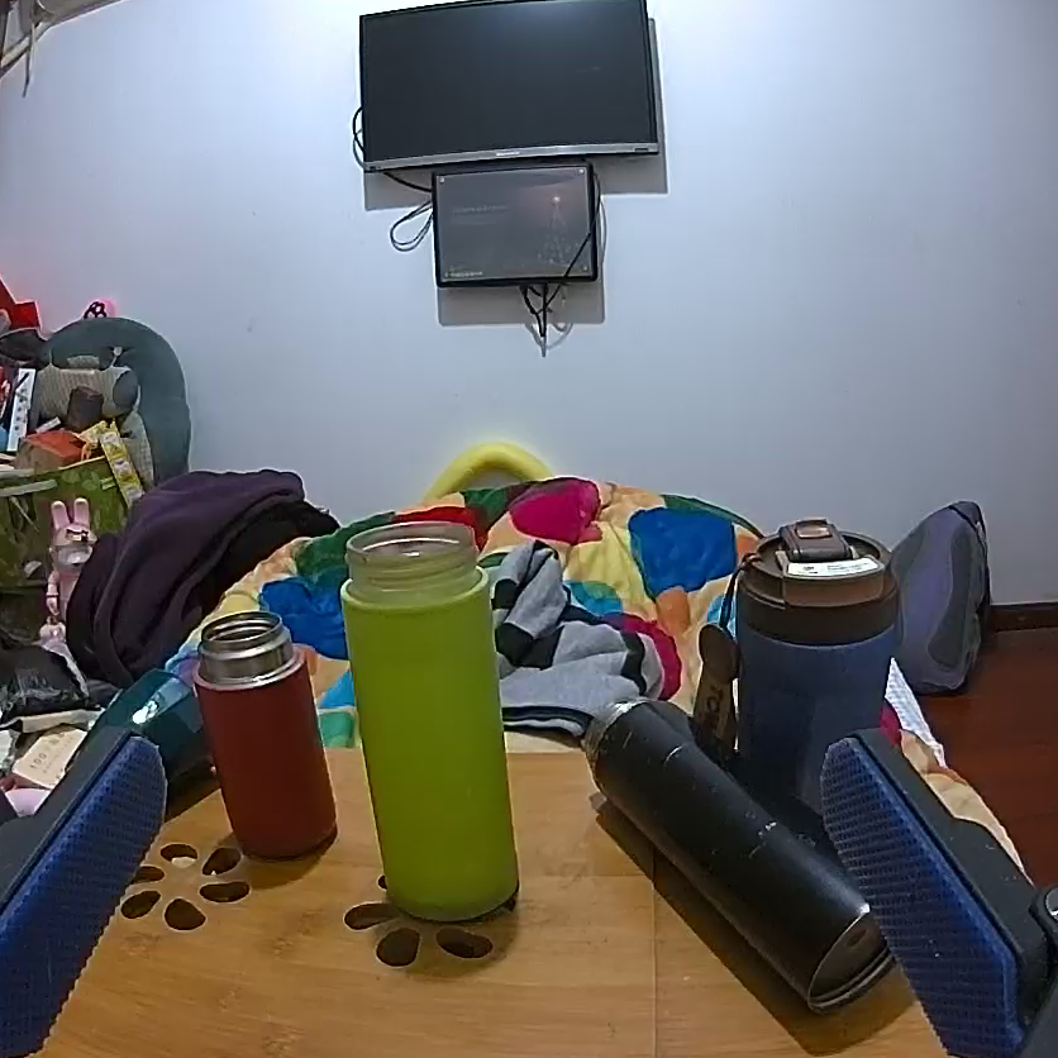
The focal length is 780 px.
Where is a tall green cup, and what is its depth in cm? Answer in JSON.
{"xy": [416, 614], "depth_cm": 30.3}
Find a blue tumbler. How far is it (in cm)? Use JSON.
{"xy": [818, 590], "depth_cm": 32.7}
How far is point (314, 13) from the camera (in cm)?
180.1
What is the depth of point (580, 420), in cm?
202.4
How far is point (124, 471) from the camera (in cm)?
191.2
